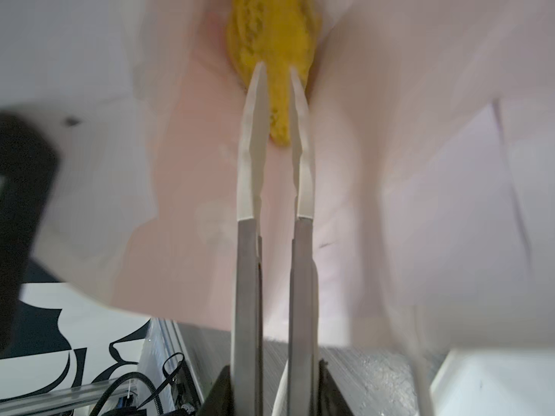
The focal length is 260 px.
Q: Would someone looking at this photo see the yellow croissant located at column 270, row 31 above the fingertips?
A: Yes.
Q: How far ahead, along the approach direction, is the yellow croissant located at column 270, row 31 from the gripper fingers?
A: 13.8 cm.
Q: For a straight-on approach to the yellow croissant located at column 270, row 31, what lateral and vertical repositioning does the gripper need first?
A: Left 0.1 cm, then up 12.0 cm.
